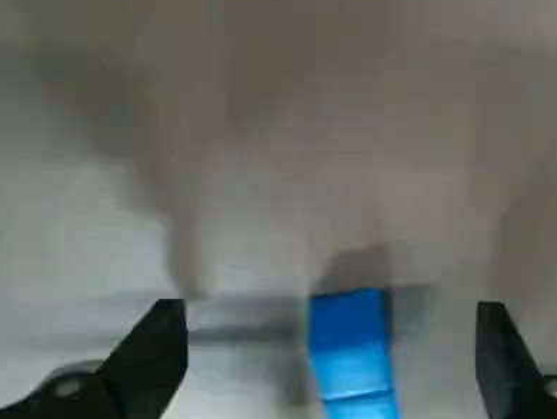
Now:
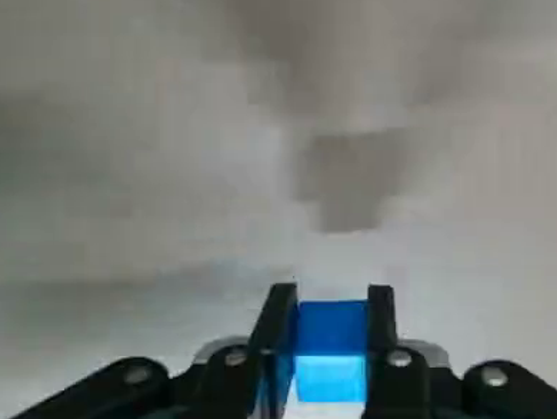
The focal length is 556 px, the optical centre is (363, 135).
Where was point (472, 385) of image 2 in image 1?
on the gripper
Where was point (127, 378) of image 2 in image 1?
on the gripper
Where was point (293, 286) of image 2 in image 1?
on the gripper
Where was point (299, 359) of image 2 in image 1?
moved
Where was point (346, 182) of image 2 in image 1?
[385, 183]
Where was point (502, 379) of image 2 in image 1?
on the gripper
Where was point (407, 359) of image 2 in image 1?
on the gripper
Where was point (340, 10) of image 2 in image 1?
out of view
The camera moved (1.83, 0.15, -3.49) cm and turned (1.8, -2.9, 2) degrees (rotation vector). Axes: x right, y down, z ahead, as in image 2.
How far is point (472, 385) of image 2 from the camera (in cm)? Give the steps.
In image 1: it moves with the camera, so can't triangulate
Depth ≈ 10.4 cm
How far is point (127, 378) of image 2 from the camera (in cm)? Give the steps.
In image 1: it moves with the camera, so can't triangulate
Depth ≈ 10.1 cm
